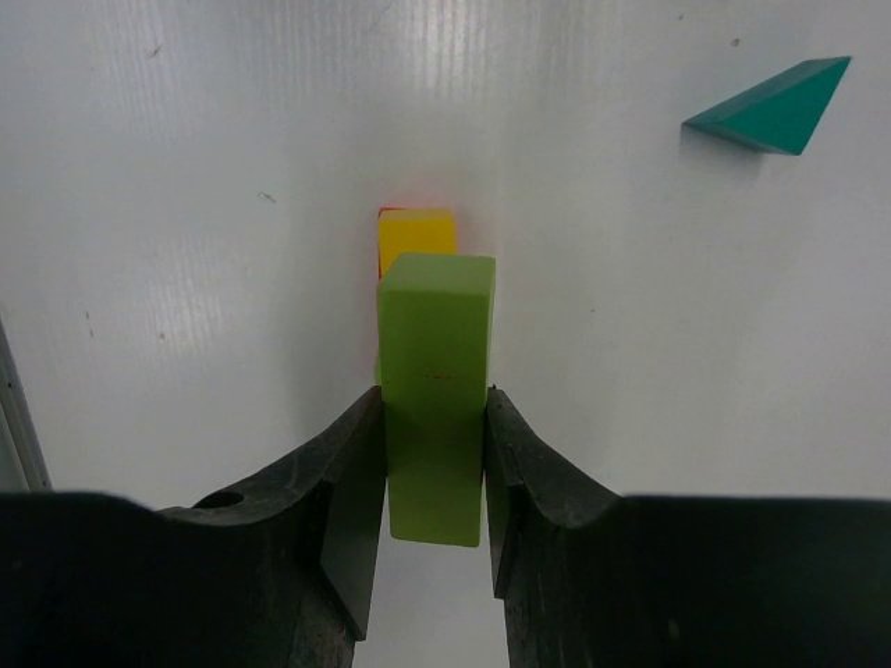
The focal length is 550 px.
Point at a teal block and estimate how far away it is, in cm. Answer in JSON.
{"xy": [774, 117], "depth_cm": 18.0}
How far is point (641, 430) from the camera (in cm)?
25.1
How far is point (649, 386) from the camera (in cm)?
24.3
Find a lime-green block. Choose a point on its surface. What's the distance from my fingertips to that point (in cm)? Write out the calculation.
Where the fingertips would meet: at (436, 400), depth ≈ 14.9 cm
Lime-green block: at (435, 298), depth ≈ 11.3 cm
Forward = object depth − fingertip depth = 11.3 − 14.9 = -3.6 cm
Right of the fingertips ≈ 0.1 cm
Down from the fingertips ≈ -2.6 cm
Straight-line distance = √(forward² + right² + down²) = √((-3.6)² + 0.1² + (-2.6)²) = 4.4 cm
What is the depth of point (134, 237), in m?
0.205
